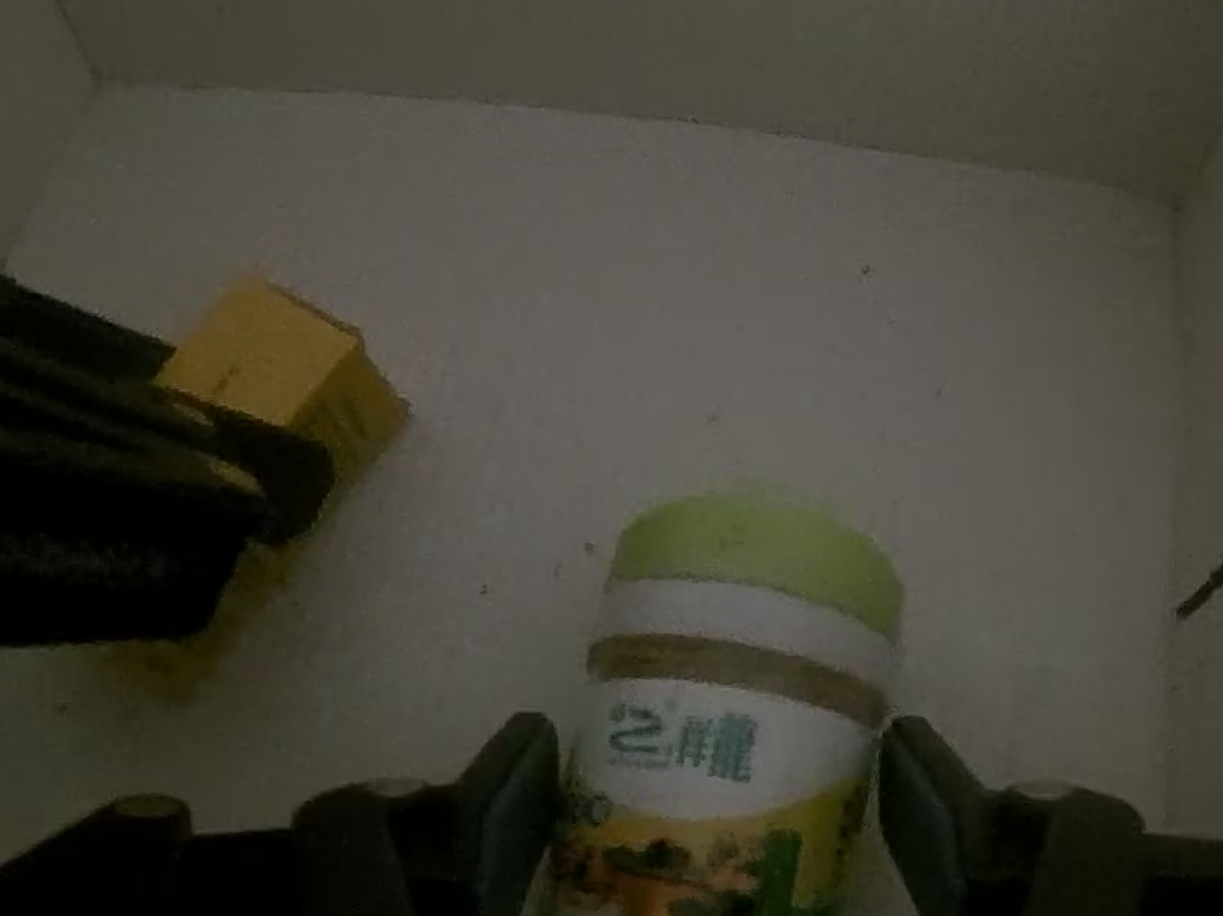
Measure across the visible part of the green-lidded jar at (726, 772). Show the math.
Real size ≈ 4.0 cm
Edges: (571, 740), (865, 802)
Apparent size = √((865 − 571)² + (802 − 740)²) = 300 px
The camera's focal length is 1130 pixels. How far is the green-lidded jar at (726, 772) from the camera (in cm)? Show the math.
Depth = focal length × real size / apparent size = 1130 × 4.0 / 300 = 15.1 cm
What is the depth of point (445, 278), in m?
0.23
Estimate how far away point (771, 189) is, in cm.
23.8
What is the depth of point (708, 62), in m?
0.23
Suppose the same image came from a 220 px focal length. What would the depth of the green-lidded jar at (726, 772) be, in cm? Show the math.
Depth = focal length × real size / apparent size = 220 × 4.0 / 300 = 2.9 cm
